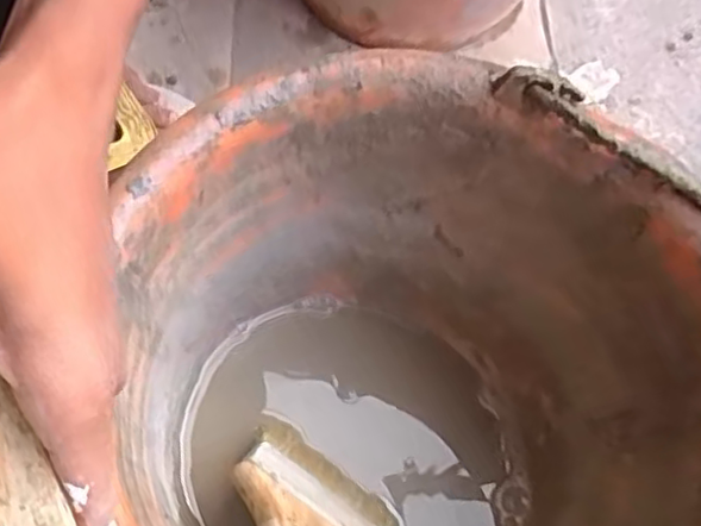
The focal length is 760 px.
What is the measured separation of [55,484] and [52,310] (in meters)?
0.050

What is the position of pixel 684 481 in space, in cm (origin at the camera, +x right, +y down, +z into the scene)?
(11.8, 8.1, 29.9)

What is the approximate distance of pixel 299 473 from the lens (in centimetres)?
33.2

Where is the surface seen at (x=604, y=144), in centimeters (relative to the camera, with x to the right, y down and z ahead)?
(8.5, -3.9, 30.2)

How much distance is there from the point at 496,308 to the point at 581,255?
0.053 meters

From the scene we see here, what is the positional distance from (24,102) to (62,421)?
0.077 meters

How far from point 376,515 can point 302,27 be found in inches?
13.64

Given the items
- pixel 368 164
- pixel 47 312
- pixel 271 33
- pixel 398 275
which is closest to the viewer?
pixel 47 312

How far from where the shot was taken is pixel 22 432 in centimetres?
18.2

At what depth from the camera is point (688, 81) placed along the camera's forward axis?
845 mm

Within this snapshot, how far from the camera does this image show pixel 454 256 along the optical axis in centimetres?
36.7

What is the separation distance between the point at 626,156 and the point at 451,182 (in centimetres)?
6.4

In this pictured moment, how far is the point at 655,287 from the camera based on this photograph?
31.5 cm

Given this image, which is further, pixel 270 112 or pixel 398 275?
pixel 398 275

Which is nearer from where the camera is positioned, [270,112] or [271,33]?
[270,112]

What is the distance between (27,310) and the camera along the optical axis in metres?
0.164

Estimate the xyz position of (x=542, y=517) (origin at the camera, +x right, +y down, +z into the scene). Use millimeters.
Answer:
(83, 114, 352)

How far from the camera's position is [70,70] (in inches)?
7.41

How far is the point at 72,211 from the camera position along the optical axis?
0.581ft

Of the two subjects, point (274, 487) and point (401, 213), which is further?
point (401, 213)

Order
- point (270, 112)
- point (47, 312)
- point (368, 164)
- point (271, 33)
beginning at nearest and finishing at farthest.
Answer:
point (47, 312), point (270, 112), point (368, 164), point (271, 33)

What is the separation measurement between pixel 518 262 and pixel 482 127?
0.225 feet

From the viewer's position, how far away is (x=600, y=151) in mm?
304
